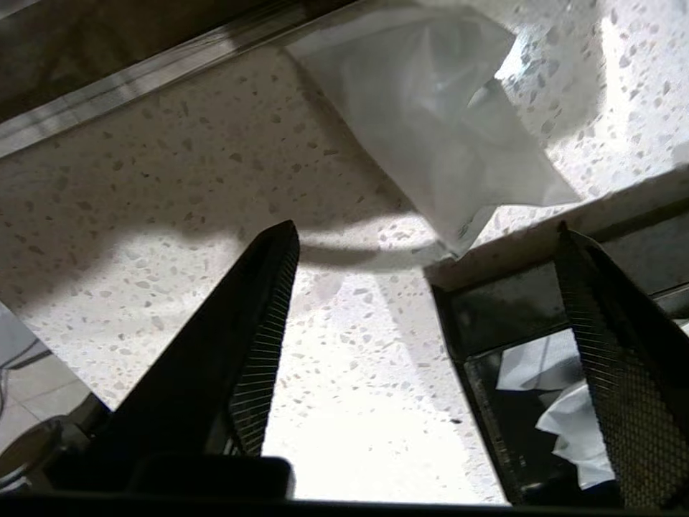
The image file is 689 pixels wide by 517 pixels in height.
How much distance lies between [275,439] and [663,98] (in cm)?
22.3

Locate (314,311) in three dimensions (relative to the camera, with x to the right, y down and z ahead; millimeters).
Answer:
(-12, 23, 197)

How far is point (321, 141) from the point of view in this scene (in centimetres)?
16.3

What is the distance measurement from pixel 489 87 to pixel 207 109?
0.308 ft

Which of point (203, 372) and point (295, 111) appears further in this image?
point (295, 111)

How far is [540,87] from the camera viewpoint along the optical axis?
6.16 inches

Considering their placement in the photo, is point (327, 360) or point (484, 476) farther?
point (484, 476)

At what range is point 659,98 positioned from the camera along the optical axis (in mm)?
159

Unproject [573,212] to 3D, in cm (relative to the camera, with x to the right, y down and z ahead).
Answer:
(9.3, -1.8, 18.0)

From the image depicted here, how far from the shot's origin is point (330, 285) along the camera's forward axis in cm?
19.1

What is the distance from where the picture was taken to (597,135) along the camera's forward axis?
16.5cm

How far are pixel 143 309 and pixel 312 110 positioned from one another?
105 mm

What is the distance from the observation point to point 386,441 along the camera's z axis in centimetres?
23.6

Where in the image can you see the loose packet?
[432, 130]

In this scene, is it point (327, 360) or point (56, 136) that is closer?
point (56, 136)

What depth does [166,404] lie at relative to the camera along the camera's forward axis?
0.244 ft

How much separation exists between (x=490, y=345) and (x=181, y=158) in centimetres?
12.2

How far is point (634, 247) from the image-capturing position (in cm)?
17.0
